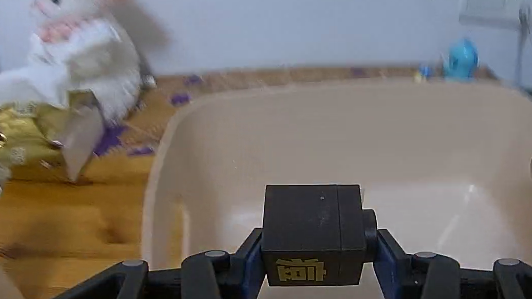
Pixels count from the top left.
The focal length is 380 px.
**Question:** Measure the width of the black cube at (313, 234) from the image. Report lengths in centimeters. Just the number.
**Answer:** 4.2

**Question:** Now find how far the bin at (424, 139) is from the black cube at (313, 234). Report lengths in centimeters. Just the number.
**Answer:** 22.3

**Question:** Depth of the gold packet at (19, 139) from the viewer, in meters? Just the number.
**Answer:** 0.318

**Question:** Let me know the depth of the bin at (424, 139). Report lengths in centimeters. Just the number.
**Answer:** 33.1

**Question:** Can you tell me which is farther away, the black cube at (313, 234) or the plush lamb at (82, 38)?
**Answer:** plush lamb

